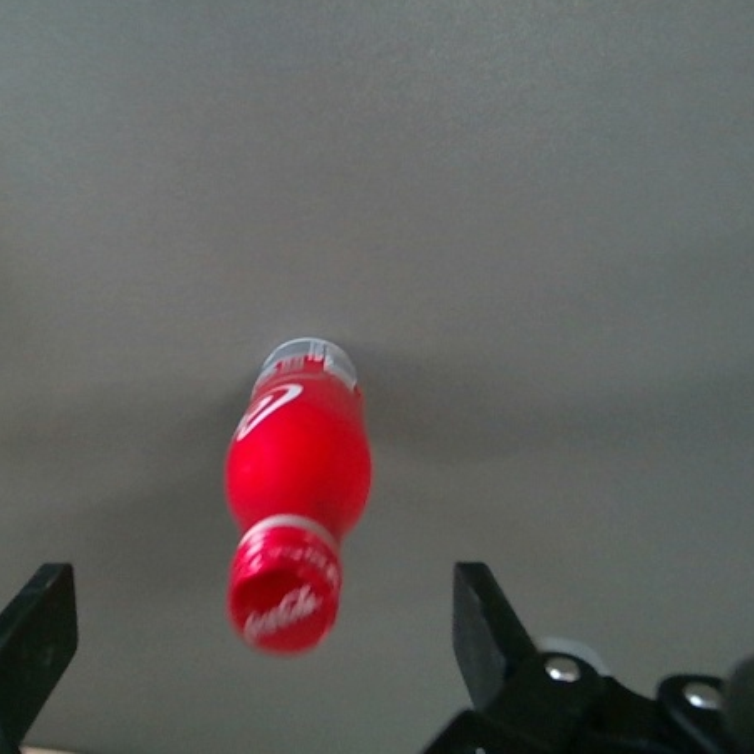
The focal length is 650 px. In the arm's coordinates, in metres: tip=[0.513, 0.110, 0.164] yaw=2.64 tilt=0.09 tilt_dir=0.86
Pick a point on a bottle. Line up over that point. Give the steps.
Bottle: pixel (299, 461)
Going straight down, the gripper lands at: (257, 575)
Offset right in the image ≈ 0.009 m
Offset up in the image ≈ 0.012 m
Image right, in the arm's axes = (cos(yaw), sin(yaw)) = (cos(2.64), sin(2.64)) = (-0.877, 0.481)
Image up, in the arm's axes = (-sin(yaw), cos(yaw)) = (-0.481, -0.877)
Move = offset right · image right + offset up · image up = 0.009 · (-0.877, 0.481) + 0.012 · (-0.481, -0.877) = (-0.014, -0.006) m
Goal = tip + move = (0.513, 0.110) + (-0.014, -0.006) = (0.499, 0.104) m
Length of the move = √((-0.014)² + (-0.006)²) = 0.015 m
Lined up before moving (within 0.02 m)? 0.015 < 0.02, so yes
